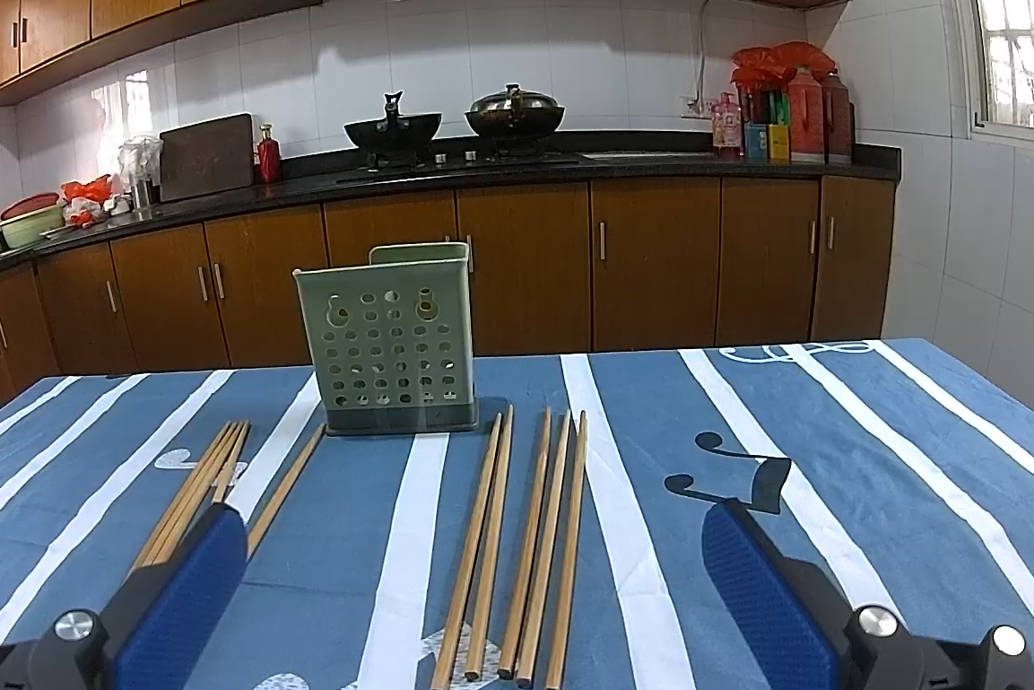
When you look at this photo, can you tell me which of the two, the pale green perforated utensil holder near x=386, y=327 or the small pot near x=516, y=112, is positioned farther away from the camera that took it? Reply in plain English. Farther: the small pot
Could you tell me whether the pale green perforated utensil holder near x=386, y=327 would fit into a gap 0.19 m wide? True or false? true
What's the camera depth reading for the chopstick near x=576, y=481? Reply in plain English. Close to 0.363 m.
